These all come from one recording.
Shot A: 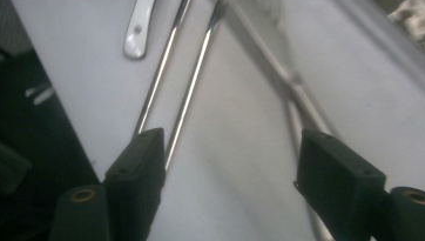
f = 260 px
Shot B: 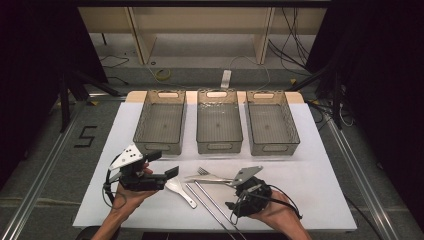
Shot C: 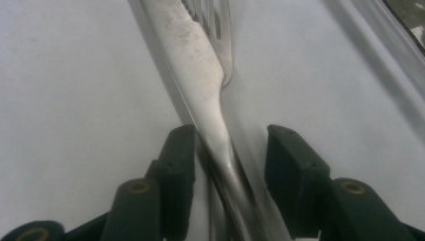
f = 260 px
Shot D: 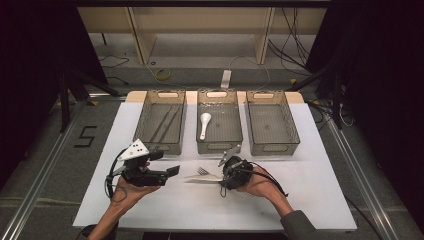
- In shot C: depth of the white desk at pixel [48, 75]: 120 millimeters
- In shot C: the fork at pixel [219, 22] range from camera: 125 millimeters
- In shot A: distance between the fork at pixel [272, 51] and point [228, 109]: 51 millimeters
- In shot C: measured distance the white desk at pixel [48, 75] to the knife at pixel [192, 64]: 70 millimeters
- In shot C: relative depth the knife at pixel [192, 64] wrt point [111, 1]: -22 millimeters
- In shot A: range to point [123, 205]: 68 millimeters
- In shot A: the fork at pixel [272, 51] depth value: 184 millimeters
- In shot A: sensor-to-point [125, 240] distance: 69 millimeters
